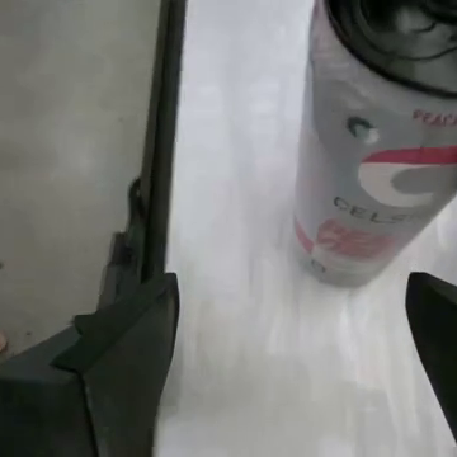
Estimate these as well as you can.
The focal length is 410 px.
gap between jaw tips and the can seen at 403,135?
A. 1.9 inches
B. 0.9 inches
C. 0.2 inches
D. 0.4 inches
A. 1.9 inches

